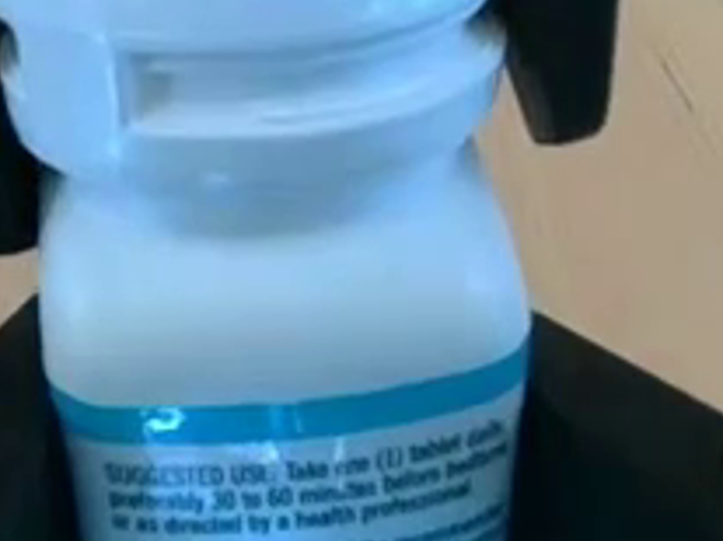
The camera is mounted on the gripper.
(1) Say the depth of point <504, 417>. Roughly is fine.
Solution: 9 centimetres
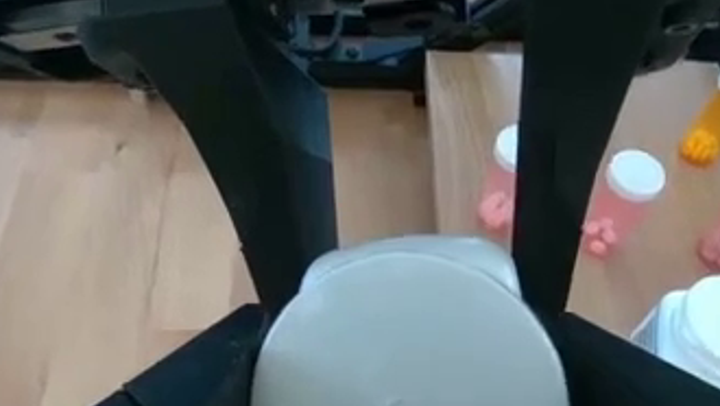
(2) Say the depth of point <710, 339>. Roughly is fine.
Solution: 26 centimetres
